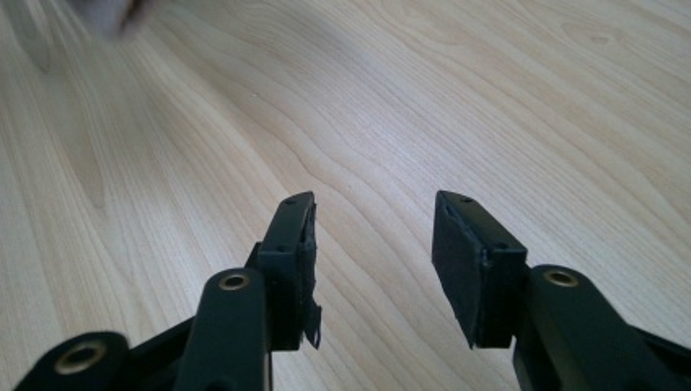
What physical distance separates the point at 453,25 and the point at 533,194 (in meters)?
0.130

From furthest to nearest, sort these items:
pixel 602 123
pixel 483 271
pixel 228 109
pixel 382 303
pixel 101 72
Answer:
pixel 101 72 → pixel 228 109 → pixel 602 123 → pixel 382 303 → pixel 483 271

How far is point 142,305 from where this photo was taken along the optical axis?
17.4 centimetres

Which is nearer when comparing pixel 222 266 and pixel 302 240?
pixel 302 240

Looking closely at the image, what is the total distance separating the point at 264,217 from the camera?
0.616 feet

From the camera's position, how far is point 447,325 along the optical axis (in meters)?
0.155

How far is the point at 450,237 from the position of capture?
0.088m

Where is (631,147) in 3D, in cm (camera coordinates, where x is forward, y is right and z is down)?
(18.2, 14.8, -2.5)

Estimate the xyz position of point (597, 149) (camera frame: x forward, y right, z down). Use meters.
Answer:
(0.184, 0.132, -0.024)

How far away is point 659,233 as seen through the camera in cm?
16.2

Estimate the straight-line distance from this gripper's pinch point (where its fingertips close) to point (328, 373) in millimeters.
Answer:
82

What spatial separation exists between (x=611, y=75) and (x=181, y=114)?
261mm

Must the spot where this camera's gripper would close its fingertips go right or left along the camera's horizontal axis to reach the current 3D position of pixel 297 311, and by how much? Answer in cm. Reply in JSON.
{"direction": "left", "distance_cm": 1.9}

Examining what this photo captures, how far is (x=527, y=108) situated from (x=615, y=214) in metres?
0.071

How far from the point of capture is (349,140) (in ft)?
0.667

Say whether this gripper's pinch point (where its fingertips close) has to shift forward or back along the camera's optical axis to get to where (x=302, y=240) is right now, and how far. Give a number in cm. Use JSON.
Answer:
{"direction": "back", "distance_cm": 3.2}

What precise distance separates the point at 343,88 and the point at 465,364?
164mm

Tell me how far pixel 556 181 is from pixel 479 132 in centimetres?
4.6

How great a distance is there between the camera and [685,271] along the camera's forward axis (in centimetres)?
15.4

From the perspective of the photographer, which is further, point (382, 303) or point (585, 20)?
point (585, 20)

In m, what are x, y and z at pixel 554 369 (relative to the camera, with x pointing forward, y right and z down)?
(0.060, 0.036, 0.030)

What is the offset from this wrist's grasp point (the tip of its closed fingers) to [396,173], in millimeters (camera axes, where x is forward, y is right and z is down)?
(78, 19, -18)

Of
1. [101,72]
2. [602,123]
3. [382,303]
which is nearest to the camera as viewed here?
[382,303]

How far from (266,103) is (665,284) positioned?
223 mm

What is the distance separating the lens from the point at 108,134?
227 mm

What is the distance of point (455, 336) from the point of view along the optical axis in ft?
0.500

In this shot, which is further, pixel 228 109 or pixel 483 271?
pixel 228 109
